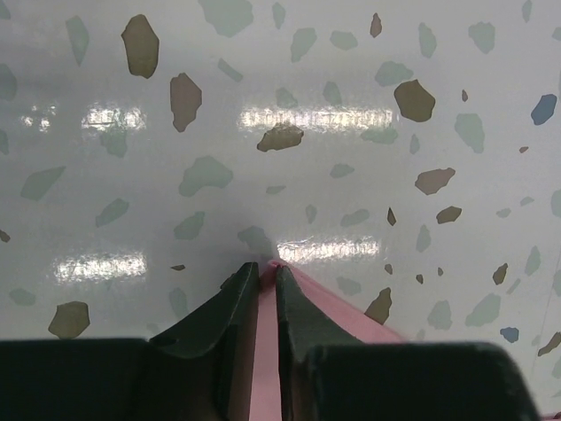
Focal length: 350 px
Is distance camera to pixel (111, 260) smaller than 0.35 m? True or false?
True
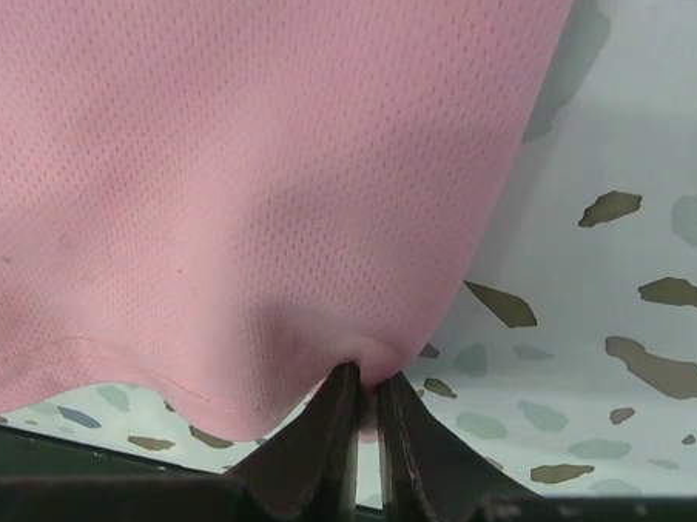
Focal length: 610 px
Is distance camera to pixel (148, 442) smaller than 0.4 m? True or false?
True
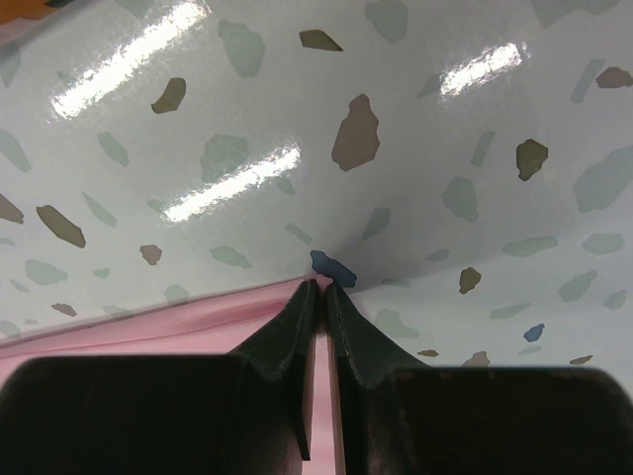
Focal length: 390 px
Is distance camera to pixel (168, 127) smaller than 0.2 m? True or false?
True
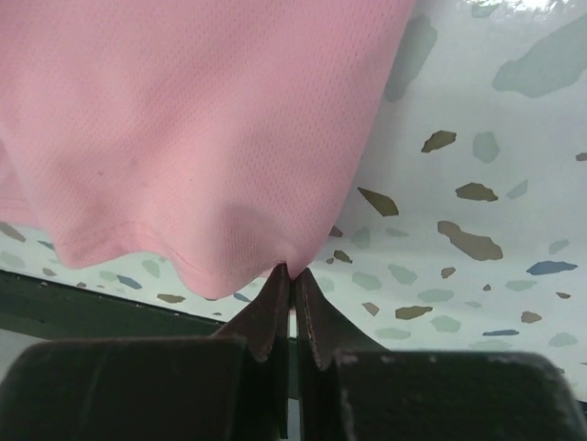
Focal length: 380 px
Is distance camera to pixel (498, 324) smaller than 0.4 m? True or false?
True
